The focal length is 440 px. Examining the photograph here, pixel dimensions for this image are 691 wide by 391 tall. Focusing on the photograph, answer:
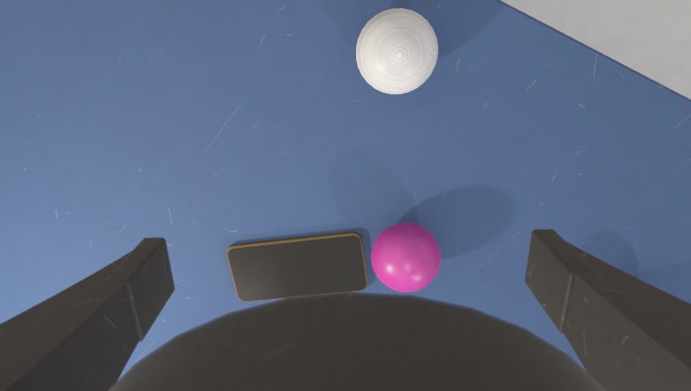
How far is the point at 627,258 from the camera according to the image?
17.95 inches

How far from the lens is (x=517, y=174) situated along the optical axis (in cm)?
42.8

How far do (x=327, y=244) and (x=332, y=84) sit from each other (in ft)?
0.528

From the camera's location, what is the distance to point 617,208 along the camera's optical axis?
436 mm

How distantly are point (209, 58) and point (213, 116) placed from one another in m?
0.053

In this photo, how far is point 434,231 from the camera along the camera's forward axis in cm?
45.3

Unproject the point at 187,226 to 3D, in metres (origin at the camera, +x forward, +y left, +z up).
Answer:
(0.461, 0.166, -0.033)

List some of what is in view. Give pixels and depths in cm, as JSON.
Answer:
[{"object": "phone", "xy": [298, 266], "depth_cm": 46.4}, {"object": "ball", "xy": [406, 257], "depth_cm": 39.4}]

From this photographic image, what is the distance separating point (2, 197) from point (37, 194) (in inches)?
1.52

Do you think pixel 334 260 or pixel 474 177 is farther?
pixel 334 260

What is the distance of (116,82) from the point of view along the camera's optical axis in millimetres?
410

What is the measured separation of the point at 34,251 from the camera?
1.570 feet

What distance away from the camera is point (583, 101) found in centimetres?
40.1

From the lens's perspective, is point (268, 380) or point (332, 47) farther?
point (332, 47)

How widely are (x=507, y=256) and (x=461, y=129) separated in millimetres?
146

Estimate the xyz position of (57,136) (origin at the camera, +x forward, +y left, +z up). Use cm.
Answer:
(43.1, 28.2, 5.8)

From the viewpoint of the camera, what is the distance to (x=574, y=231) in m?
0.447

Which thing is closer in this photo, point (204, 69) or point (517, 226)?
point (204, 69)
